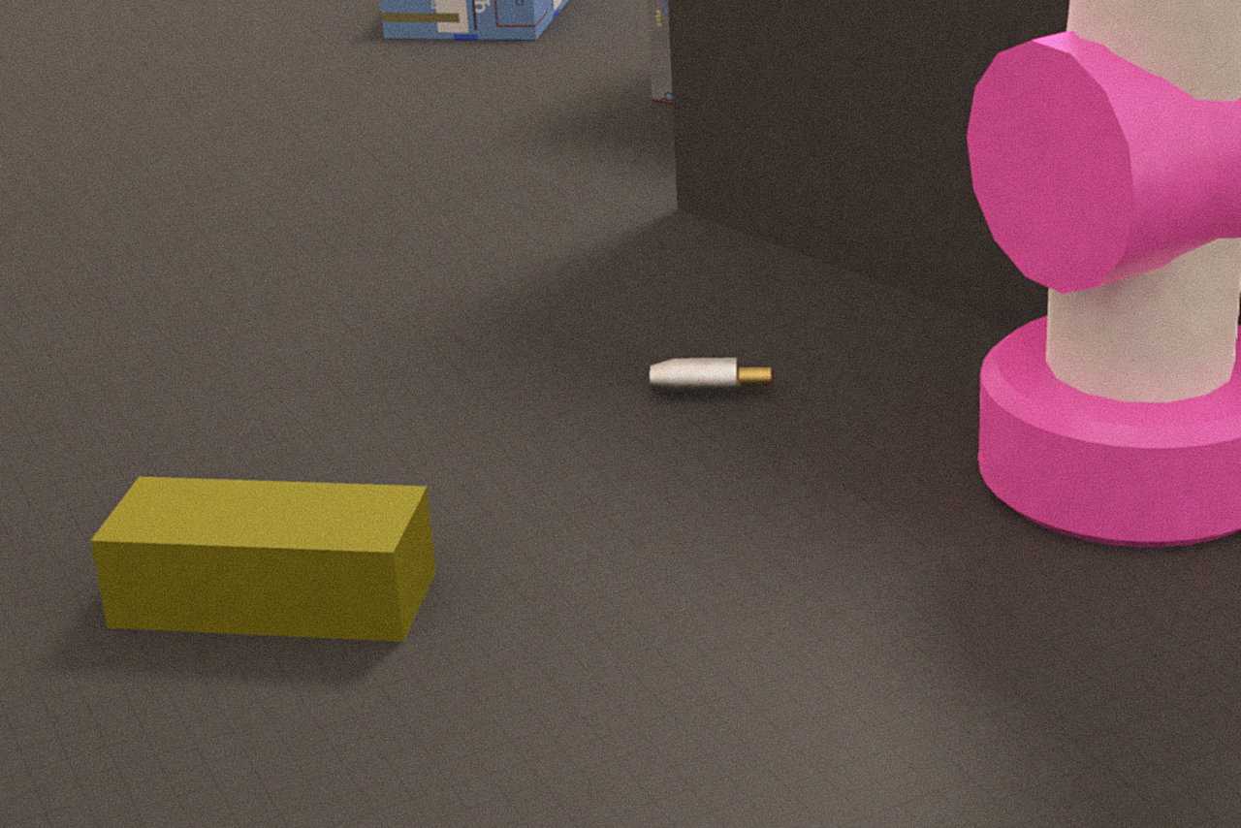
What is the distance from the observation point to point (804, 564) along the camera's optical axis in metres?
0.551

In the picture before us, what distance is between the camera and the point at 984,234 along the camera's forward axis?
2.188ft

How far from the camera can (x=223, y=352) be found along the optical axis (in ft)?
2.261

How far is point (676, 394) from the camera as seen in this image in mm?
638

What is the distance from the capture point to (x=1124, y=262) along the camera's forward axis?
512mm

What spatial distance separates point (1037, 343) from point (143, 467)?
0.846 feet

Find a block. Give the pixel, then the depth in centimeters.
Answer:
(267, 557), 52.4 centimeters

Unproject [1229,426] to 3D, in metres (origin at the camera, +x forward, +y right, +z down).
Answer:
(0.535, 0.153, 0.003)

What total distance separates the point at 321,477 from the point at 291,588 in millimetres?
86

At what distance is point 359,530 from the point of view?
1.730 ft

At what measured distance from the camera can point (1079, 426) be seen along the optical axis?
21.24 inches

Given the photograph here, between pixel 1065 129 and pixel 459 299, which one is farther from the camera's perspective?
pixel 459 299

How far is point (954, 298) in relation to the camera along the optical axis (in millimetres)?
686

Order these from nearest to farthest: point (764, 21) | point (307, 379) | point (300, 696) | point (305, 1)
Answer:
point (300, 696), point (307, 379), point (764, 21), point (305, 1)

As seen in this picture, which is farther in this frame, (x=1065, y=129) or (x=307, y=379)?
(x=307, y=379)

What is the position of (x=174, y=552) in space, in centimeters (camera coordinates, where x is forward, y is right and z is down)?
(52.7, -11.0, 3.4)

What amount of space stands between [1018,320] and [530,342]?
0.154 meters

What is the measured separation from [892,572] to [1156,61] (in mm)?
142
